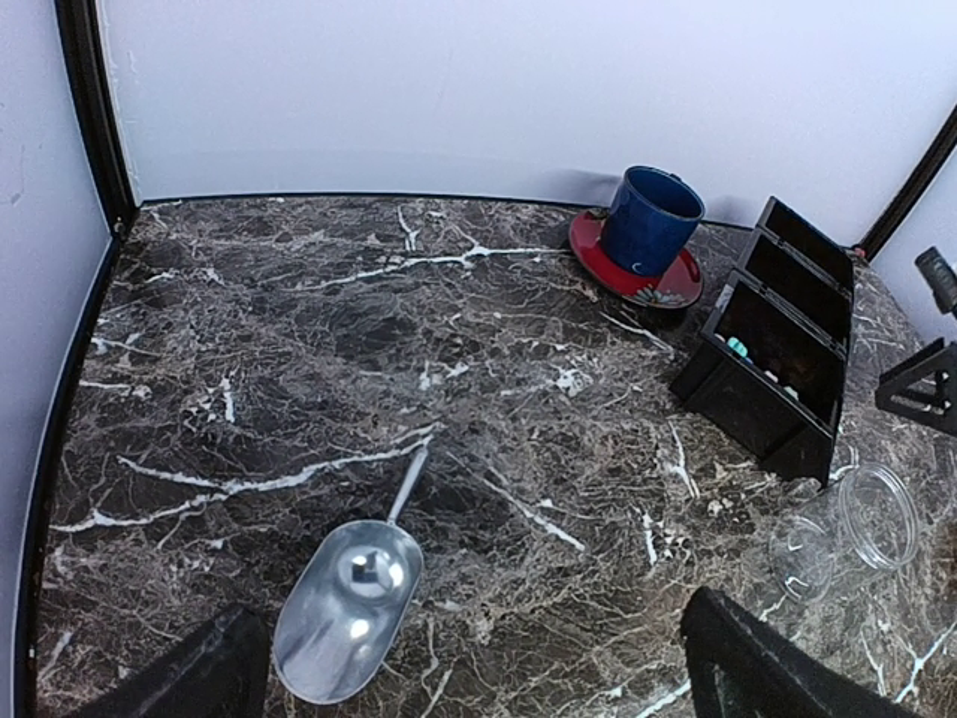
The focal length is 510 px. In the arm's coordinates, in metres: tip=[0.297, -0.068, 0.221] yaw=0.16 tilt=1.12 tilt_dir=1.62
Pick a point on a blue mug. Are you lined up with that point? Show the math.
Blue mug: at (655, 213)
Where the gripper would land if it went straight down: (397, 685)
Offset right in the image ≈ 0.200 m
Offset up in the image ≈ 0.367 m
Image right, in the arm's axes = (cos(yaw), sin(yaw)) = (cos(0.16), sin(0.16)) = (0.987, 0.159)
Image up, in the arm's axes = (-sin(yaw), cos(yaw)) = (-0.159, 0.987)
Move = offset right × image right + offset up × image up = 0.200 × (0.987, 0.159) + 0.367 × (-0.159, 0.987) = (0.139, 0.394) m
New position = tip + move = (0.297, -0.068) + (0.139, 0.394) = (0.436, 0.326) m
Length of the move = √(0.139² + 0.394²) = 0.418 m
Lined up (within 0.02 m)? 0.418 ≥ 0.02, so no
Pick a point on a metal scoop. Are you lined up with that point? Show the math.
Metal scoop: at (340, 620)
Where the gripper would land if it went straight down: (397, 685)
Offset right in the image ≈ -0.033 m
Offset up in the image ≈ 0.027 m
Image right, in the arm's axes = (cos(yaw), sin(yaw)) = (cos(0.16), sin(0.16)) = (0.987, 0.159)
Image up, in the arm's axes = (-sin(yaw), cos(yaw)) = (-0.159, 0.987)
Move = offset right × image right + offset up × image up = -0.033 × (0.987, 0.159) + 0.027 × (-0.159, 0.987) = (-0.037, 0.021) m
New position = tip + move = (0.297, -0.068) + (-0.037, 0.021) = (0.260, -0.047) m
Length of the move = √((-0.037)² + 0.021²) = 0.043 m
Lined up (within 0.02 m)? 0.043 ≥ 0.02, so no
